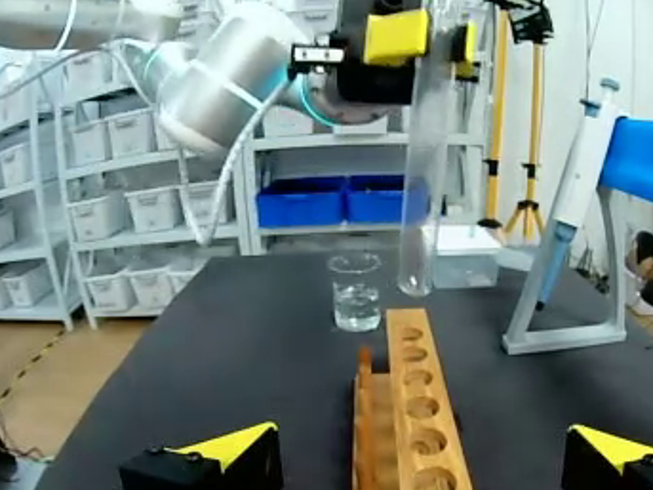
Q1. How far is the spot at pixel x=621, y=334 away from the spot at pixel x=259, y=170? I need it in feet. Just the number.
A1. 6.3

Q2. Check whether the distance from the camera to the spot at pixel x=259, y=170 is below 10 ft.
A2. yes

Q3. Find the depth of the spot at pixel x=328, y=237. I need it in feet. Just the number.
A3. 7.5

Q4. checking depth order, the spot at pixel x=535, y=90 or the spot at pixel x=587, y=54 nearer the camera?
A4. spot at pixel x=535, y=90

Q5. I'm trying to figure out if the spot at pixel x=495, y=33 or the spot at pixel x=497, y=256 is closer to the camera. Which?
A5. spot at pixel x=497, y=256

